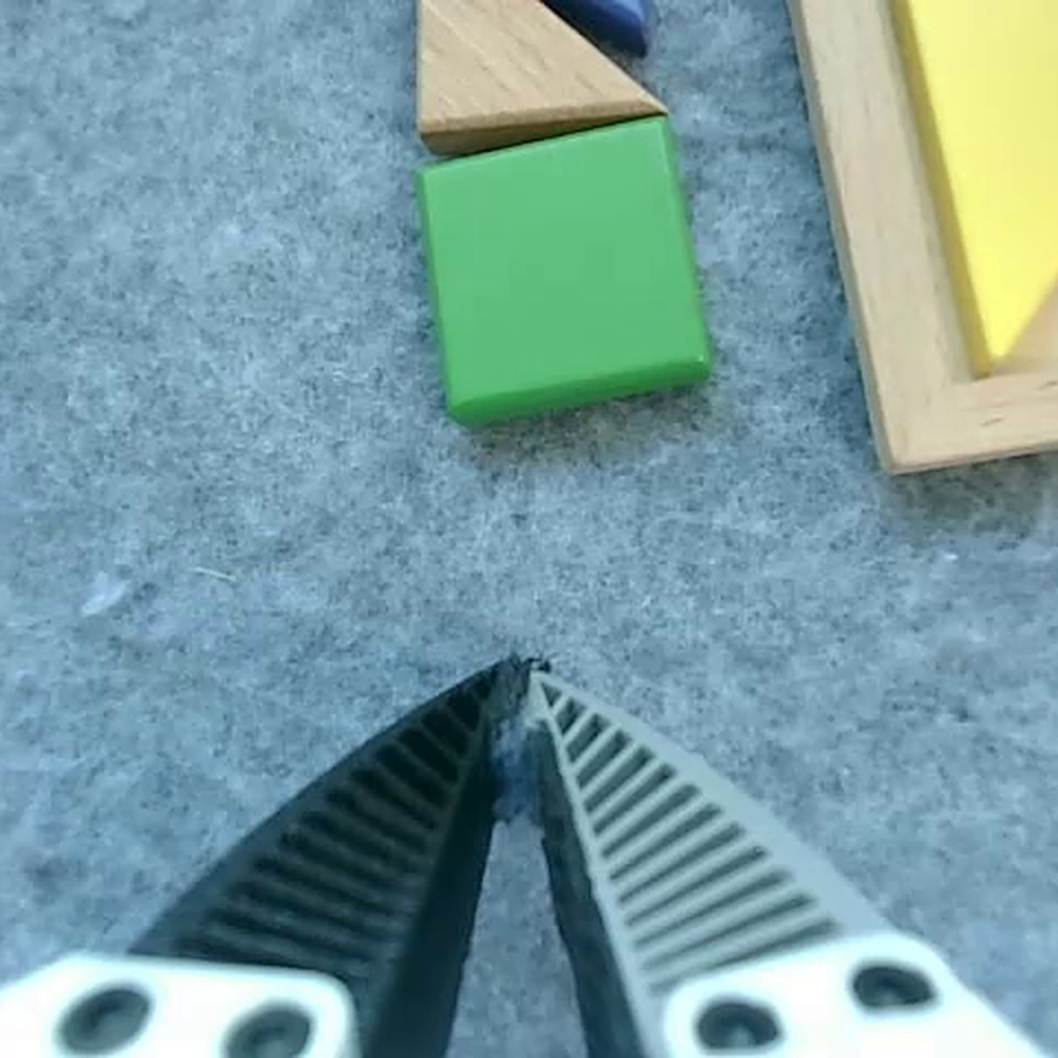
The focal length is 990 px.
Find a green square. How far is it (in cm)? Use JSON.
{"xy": [563, 270], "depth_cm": 12.9}
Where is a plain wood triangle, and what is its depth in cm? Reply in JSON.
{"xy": [508, 76], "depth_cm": 13.2}
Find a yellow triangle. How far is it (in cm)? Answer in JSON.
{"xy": [1043, 98], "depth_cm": 12.1}
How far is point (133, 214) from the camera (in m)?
0.147
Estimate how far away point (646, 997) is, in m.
0.075
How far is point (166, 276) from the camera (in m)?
0.146
